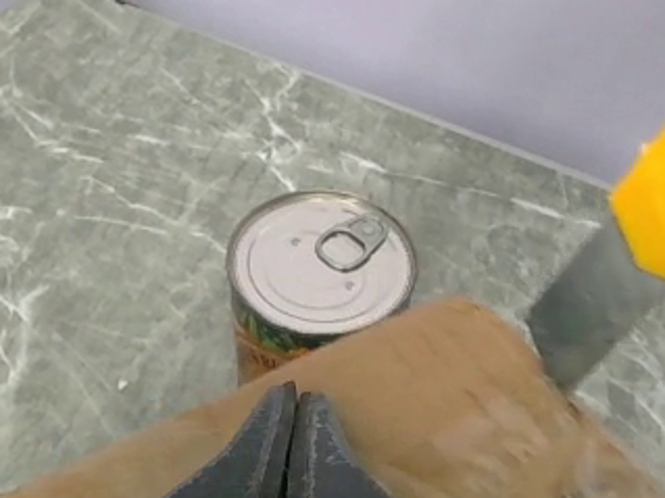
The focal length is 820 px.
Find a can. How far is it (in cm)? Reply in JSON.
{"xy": [322, 261], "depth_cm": 32.3}
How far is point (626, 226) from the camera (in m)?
0.147
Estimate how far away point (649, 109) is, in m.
0.509
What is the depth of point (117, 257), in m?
0.456
